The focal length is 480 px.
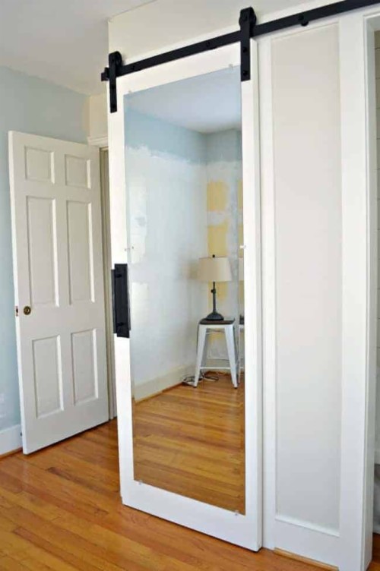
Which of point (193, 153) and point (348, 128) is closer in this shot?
point (348, 128)

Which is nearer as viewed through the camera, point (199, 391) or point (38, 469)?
point (199, 391)

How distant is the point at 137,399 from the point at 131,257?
0.74 meters

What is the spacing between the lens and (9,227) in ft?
10.6

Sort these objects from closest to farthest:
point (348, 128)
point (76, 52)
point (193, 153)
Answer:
point (348, 128)
point (193, 153)
point (76, 52)

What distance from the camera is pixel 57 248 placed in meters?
3.37

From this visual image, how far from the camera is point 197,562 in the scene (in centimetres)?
208

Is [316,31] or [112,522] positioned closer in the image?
[316,31]

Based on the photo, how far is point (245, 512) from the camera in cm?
218

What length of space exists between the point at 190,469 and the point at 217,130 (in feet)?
5.44

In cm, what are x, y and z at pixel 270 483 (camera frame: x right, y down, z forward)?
(36, 89, 217)

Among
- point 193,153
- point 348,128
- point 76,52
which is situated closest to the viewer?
point 348,128

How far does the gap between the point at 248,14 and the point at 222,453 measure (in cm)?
198

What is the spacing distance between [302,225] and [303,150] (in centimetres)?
31

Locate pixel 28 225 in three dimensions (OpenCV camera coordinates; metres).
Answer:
(-1.07, -0.40, 3.20)

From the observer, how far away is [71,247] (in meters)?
3.48

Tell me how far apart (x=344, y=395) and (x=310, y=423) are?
213mm

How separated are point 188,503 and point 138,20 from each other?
93.4 inches

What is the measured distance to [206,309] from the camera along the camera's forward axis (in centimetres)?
231

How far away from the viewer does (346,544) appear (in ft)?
6.51

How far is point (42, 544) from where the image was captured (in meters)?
2.22

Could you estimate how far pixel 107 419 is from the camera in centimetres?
380

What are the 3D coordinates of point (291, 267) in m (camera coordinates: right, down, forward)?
(0.44, -0.08, 2.08)
